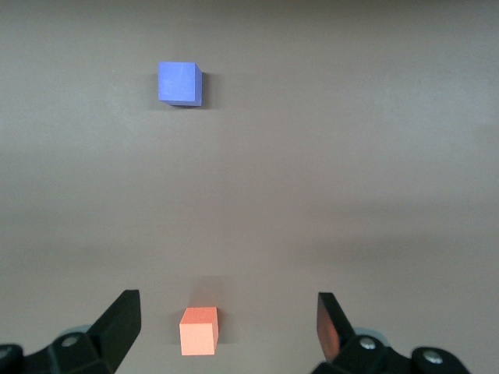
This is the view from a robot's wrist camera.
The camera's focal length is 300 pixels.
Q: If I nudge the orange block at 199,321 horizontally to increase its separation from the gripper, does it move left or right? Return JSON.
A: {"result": "left"}
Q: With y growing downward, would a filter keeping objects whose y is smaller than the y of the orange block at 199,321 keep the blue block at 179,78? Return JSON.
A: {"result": "yes"}
